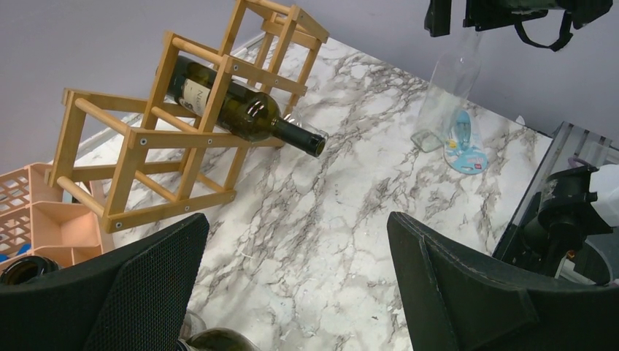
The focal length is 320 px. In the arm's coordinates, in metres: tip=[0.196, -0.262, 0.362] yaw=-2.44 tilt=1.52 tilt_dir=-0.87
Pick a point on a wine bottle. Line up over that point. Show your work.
Wine bottle: at (31, 266)
Going straight down, the gripper lands at: (306, 349)
Gap right in the image ≈ -0.169 m
Gap up in the image ≈ 0.001 m
Image right, in the arm's axes = (cos(yaw), sin(yaw)) = (cos(-2.44), sin(-2.44)) = (-0.764, -0.645)
Image up, in the arm's axes = (-sin(yaw), cos(yaw)) = (0.645, -0.764)
Move = gap right × image right + gap up × image up = -0.169 × (-0.764, -0.645) + 0.001 × (0.645, -0.764) = (0.130, 0.108) m
New position = tip + move = (0.196, -0.262) + (0.130, 0.108) = (0.326, -0.154) m
Length of the move = √(0.130² + 0.108²) = 0.169 m
Lined up before moving (within 0.02 m)? 0.169 ≥ 0.02, so no
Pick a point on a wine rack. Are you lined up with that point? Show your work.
Wine rack: at (289, 25)
Going straight down, the gripper lands at: (306, 349)
Gap right in the image ≈ -0.025 m
Gap up in the image ≈ 0.400 m
Image right, in the arm's axes = (cos(yaw), sin(yaw)) = (cos(-2.44), sin(-2.44)) = (-0.764, -0.645)
Image up, in the arm's axes = (-sin(yaw), cos(yaw)) = (0.645, -0.764)
Move = gap right × image right + gap up × image up = -0.025 × (-0.764, -0.645) + 0.400 × (0.645, -0.764) = (0.277, -0.289) m
New position = tip + move = (0.196, -0.262) + (0.277, -0.289) = (0.473, -0.551) m
Length of the move = √(0.277² + (-0.289)²) = 0.400 m
Lined up (within 0.02 m)? 0.400 ≥ 0.02, so no
